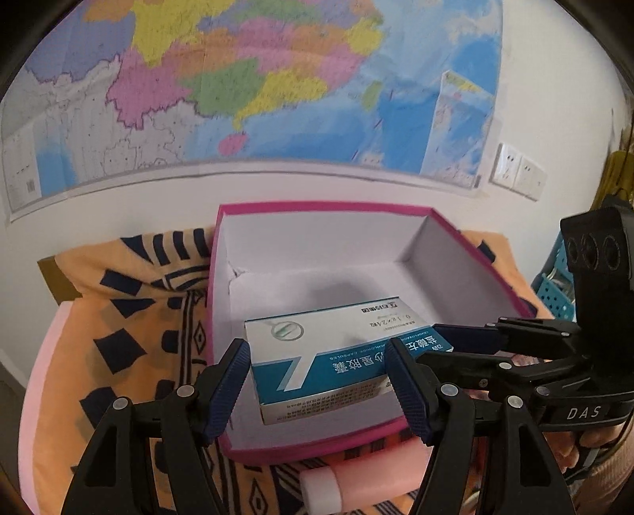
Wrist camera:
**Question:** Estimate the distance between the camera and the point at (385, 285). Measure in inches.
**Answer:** About 13.3 inches.

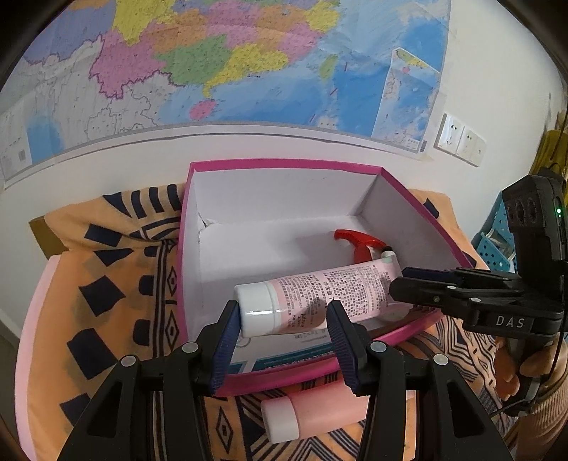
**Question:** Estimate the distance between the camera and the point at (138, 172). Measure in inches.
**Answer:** About 10.5 inches.

